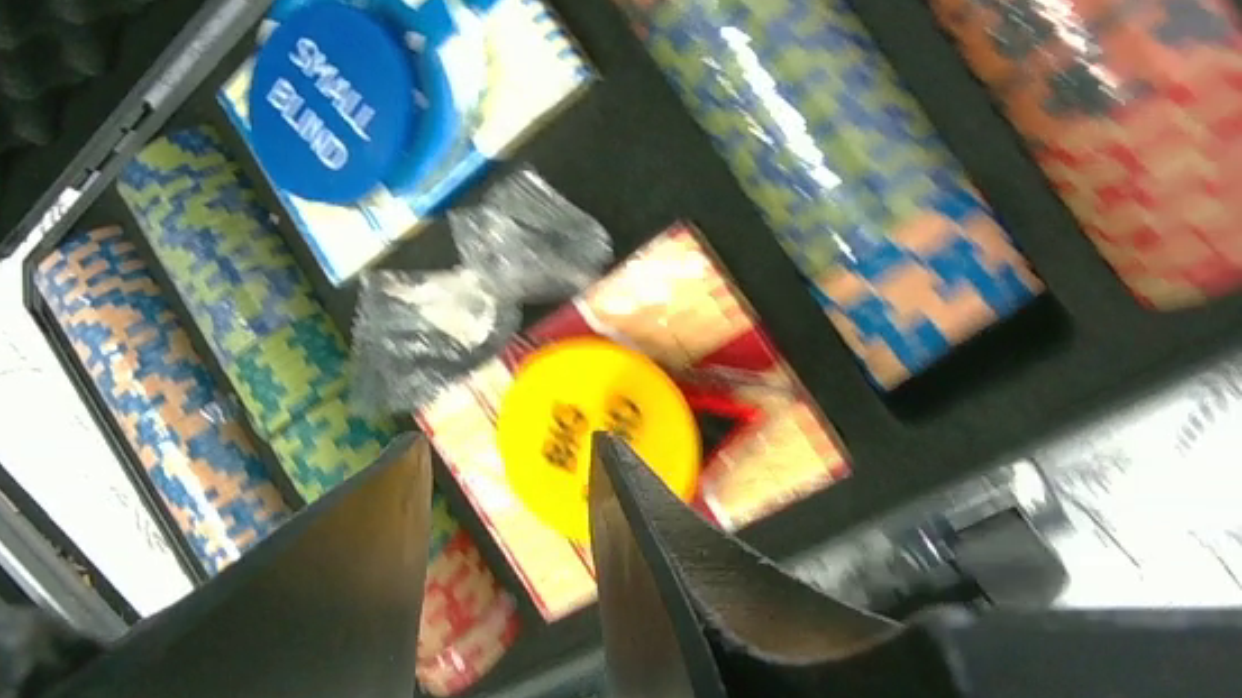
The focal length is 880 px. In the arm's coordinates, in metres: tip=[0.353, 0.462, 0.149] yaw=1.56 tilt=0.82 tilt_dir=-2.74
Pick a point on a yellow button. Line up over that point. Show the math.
Yellow button: pixel (585, 384)
Spot straight below the gripper: (604, 396)
Gap right in the image ≈ -0.005 m
Gap up in the image ≈ 0.003 m
Image right, in the arm's axes = (cos(yaw), sin(yaw)) = (cos(1.56), sin(1.56)) = (0.011, 1.000)
Image up, in the arm's axes = (-sin(yaw), cos(yaw)) = (-1.000, 0.011)
Move = gap right * image right + gap up * image up = -0.005 * (0.011, 1.000) + 0.003 * (-1.000, 0.011) = (-0.003, -0.005) m
Target = tip + move = (0.353, 0.462) + (-0.003, -0.005) = (0.350, 0.457) m
Distance to move = sqrt((-0.003)^2 + (-0.005)^2) = 0.006 m
Already lined up (within 0.02 m)? 0.006 < 0.02, so yes
